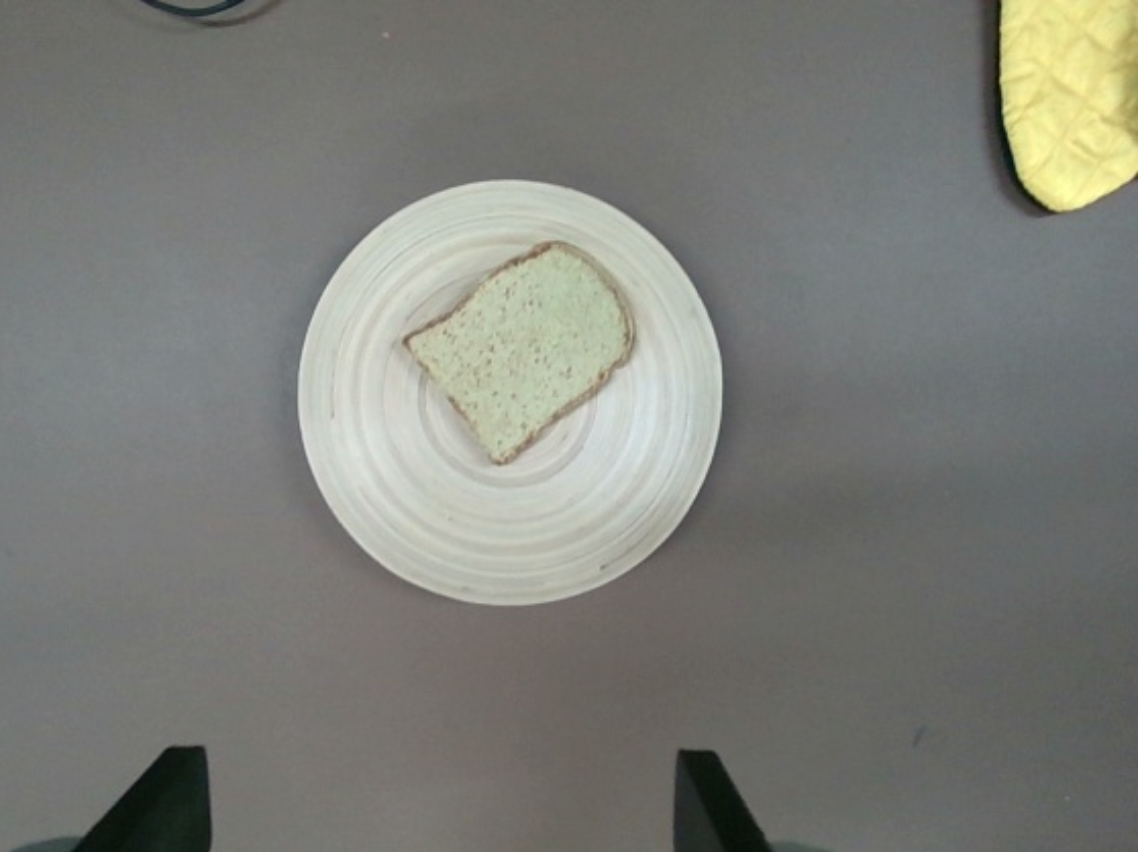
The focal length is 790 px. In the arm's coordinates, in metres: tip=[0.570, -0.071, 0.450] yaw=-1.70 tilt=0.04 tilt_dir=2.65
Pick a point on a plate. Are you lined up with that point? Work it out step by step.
Plate: pixel (551, 524)
Spot straight below the gripper: (488, 504)
Error right in the image ≈ 0.047 m
Error up in the image ≈ -0.015 m
Image right, in the arm's axes = (cos(yaw), sin(yaw)) = (cos(-1.70), sin(-1.70)) = (-0.129, -0.992)
Image up, in the arm's axes = (-sin(yaw), cos(yaw)) = (0.992, -0.129)
Move = error right × image right + error up × image up = 0.047 × (-0.129, -0.992) + (-0.015) × (0.992, -0.129) = (-0.021, -0.045) m
Target = tip + move = (0.570, -0.071) + (-0.021, -0.045) = (0.549, -0.116) m
Length of the move = √((-0.021)² + (-0.045)²) = 0.050 m
Lined up (within 0.02 m)? 0.050 ≥ 0.02, so no
